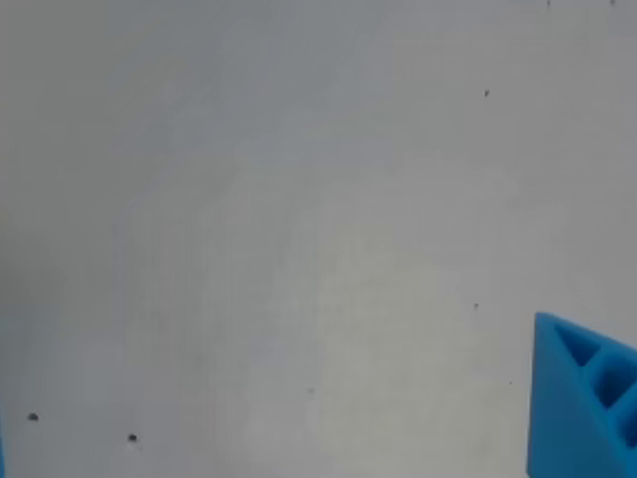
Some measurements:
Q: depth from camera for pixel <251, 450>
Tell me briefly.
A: 48.3cm.
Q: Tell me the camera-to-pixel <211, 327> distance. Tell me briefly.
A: Depth: 46.5cm.
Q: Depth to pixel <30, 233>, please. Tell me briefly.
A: It's 44.9cm away.
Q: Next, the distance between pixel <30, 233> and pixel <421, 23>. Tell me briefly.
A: The distance is about 14.5cm.
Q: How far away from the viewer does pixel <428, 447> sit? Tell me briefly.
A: 48.6cm from the camera.
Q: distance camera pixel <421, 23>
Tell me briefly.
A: About 43.1cm.
